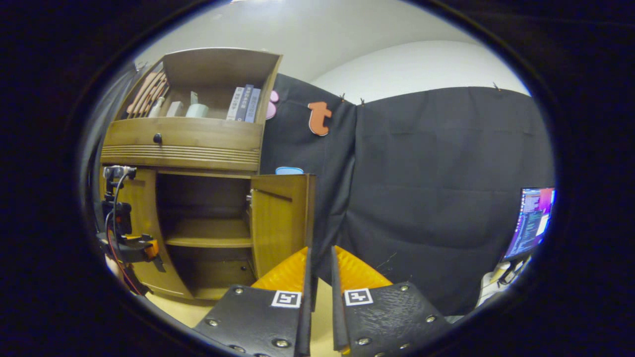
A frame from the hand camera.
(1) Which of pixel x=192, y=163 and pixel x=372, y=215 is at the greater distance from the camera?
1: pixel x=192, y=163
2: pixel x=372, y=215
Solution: 2
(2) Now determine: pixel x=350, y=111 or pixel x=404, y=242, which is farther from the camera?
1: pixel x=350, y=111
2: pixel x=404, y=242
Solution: 1
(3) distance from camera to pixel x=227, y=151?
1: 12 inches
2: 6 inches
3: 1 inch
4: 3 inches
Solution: 1
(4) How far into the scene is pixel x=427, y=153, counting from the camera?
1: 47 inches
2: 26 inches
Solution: 2
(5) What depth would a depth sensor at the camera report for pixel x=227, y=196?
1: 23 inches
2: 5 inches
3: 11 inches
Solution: 1
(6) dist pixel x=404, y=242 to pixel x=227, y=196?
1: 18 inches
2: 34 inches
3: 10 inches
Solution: 2
